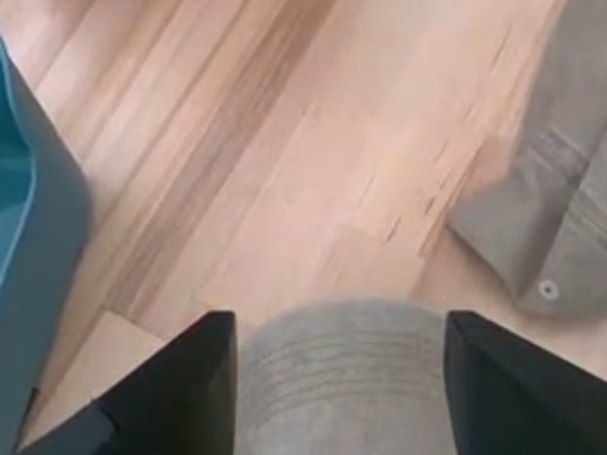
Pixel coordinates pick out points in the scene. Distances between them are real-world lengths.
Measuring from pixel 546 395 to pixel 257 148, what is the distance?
1.059ft

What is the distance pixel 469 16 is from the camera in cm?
39.9

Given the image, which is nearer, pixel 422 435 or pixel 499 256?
pixel 422 435

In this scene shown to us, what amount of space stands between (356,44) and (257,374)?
0.195 metres

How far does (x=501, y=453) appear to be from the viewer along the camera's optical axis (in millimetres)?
86

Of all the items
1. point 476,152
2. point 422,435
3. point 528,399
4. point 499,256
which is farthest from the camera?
point 476,152

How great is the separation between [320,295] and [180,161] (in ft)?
0.360

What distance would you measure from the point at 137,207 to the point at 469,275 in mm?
175

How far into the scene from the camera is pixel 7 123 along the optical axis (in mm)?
381

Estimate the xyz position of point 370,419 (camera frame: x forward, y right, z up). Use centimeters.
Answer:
(28.5, 2.6, -7.4)

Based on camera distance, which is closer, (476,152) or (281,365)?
(281,365)

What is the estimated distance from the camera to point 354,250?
359mm

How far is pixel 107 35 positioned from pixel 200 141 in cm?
10.2

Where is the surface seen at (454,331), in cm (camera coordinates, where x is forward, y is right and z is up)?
(10.1, 2.1, -1.4)

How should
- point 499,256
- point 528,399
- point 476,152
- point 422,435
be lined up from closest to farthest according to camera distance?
point 528,399 < point 422,435 < point 499,256 < point 476,152

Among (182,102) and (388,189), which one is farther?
(182,102)

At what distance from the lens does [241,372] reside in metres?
0.315

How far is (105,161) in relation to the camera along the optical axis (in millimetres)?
404

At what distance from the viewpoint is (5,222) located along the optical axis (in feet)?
1.304

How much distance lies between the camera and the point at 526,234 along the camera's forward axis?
1.051 feet

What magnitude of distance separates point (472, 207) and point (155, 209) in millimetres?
163

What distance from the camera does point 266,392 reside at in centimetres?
30.2

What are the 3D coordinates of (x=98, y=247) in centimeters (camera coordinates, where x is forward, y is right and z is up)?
(38.4, -10.9, -1.1)
